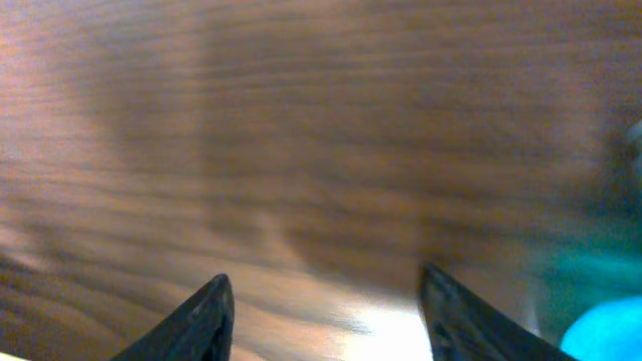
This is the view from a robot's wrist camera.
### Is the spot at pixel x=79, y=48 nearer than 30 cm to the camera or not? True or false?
true

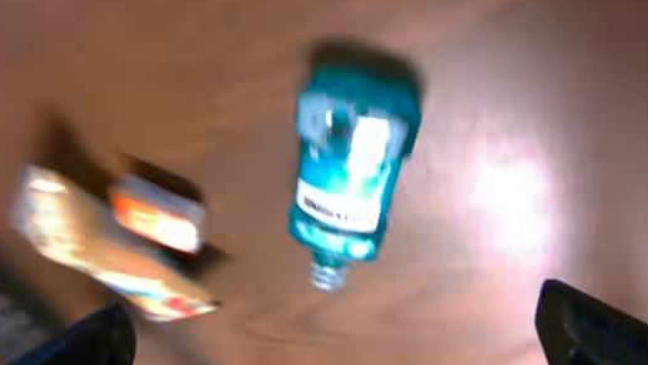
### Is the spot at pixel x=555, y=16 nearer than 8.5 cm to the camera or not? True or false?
false

